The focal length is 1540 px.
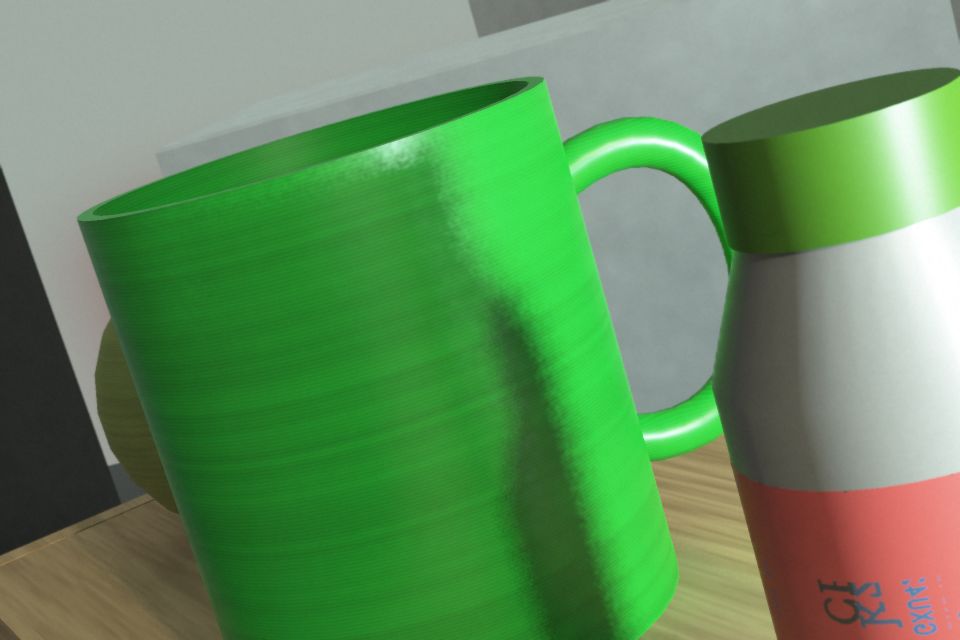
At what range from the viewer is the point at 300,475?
25.9 cm

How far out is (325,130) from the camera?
0.332 metres

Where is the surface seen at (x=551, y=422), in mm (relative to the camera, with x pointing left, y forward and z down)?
(-12, 267, 18)

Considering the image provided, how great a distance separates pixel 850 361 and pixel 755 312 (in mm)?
13

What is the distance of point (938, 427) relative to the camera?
16.4cm

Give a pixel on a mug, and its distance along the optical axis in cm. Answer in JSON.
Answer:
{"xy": [404, 374], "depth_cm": 25.4}

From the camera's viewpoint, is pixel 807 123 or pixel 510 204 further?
pixel 510 204

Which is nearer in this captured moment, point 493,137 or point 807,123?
point 807,123

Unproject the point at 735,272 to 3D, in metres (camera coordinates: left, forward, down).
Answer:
(-0.030, 0.180, -0.006)

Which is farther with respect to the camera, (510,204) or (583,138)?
(583,138)

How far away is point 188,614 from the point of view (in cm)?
35.9

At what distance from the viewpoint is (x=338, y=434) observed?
0.839 ft

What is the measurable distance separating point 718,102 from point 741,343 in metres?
1.414

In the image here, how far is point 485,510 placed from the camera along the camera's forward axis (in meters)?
0.261

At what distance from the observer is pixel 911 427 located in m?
0.164

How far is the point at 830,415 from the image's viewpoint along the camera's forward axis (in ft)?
0.547

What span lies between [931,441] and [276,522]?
131 millimetres
